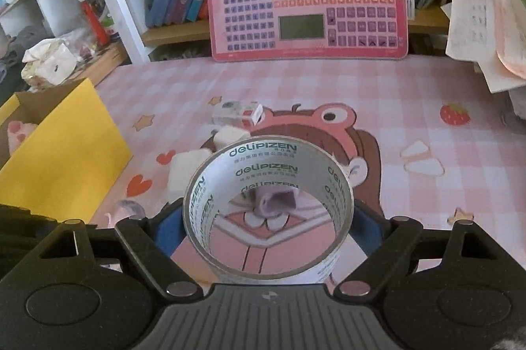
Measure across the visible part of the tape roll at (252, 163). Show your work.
True size ≈ 7.0 cm
Edge pixels: (183, 210), (353, 210)
Size in pixels = 353 - 183 = 170 px
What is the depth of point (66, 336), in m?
0.033
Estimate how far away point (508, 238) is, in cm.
17.0
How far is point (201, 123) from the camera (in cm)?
37.3
